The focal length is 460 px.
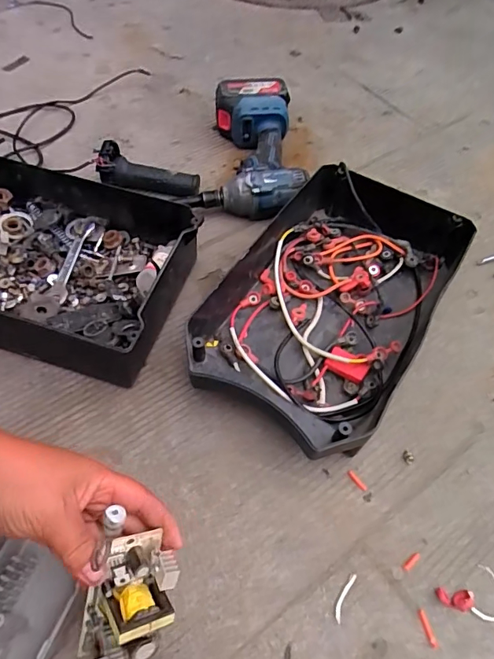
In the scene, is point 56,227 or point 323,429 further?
point 56,227

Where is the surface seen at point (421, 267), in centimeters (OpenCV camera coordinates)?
(22.8, -8.1, 60.8)

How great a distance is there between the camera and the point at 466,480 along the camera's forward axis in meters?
0.47

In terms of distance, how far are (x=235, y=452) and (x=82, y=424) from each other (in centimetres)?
16.1

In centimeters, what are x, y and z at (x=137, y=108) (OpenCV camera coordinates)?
(-18.7, -37.8, 79.4)

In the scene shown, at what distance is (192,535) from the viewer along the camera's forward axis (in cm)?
43.1

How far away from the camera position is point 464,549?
0.44 metres

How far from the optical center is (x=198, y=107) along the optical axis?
2.601 feet

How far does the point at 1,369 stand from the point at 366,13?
113.3cm

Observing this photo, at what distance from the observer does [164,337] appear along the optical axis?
21.47 inches

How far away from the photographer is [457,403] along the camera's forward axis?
0.53 m

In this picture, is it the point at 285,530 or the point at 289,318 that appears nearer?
the point at 285,530

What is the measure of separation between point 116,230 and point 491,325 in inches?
19.46

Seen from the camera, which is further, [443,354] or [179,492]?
[443,354]

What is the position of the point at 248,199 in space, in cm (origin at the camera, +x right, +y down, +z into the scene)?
(0.3, -17.6, 62.7)

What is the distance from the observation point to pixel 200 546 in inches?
16.72

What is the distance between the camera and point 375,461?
0.48 metres

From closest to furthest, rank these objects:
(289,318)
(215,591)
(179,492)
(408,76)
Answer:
(215,591) → (179,492) → (289,318) → (408,76)

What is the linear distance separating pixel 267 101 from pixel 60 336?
19.74 inches

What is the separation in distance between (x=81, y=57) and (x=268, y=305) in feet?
2.19

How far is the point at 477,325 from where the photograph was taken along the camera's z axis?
0.59 metres

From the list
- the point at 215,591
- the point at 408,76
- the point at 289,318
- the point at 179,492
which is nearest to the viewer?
the point at 215,591

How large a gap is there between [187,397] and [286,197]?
0.31 meters
